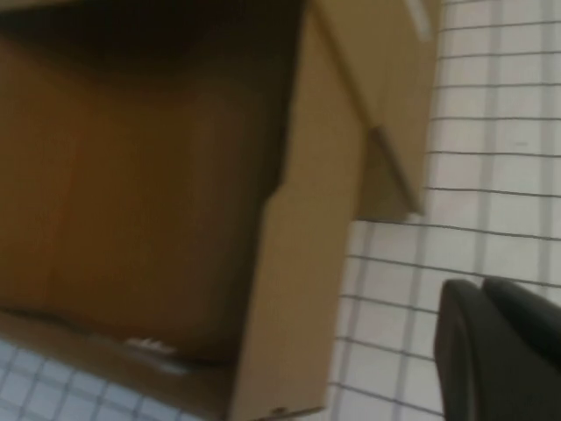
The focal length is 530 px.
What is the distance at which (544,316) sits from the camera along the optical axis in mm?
91

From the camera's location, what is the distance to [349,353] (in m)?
0.462

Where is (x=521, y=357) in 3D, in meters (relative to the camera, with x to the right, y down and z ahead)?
(0.034, 0.019, 0.074)

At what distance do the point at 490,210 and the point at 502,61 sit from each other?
169 mm

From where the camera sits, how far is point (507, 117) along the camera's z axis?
0.505 m

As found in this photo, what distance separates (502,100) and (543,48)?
0.069 metres

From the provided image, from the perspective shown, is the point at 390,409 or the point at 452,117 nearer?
the point at 390,409

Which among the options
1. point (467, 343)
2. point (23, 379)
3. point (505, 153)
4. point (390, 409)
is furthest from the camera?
point (23, 379)

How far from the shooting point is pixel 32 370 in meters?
0.611

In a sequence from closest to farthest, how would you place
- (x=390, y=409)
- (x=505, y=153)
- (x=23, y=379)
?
(x=390, y=409), (x=505, y=153), (x=23, y=379)

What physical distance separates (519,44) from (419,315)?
29.8 cm

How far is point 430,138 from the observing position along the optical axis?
52.8cm

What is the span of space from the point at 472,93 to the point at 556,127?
0.288ft

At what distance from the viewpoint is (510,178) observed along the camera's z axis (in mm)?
475

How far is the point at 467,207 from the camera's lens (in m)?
0.478

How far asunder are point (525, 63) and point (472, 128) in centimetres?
8.6

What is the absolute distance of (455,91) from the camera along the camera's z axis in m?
0.543

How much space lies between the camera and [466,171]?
49.5cm

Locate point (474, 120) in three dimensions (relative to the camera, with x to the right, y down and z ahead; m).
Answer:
(0.195, -0.093, 0.517)

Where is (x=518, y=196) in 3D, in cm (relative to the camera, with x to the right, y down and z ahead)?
(21.3, -1.7, 46.4)

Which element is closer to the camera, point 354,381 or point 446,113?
point 354,381

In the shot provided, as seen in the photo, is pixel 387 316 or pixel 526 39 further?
pixel 526 39

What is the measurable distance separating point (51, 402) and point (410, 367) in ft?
1.275
